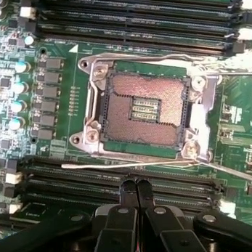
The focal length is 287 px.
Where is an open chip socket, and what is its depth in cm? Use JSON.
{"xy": [144, 105], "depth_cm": 20.5}
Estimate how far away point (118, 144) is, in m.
0.207
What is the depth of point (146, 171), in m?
0.206
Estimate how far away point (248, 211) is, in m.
0.203
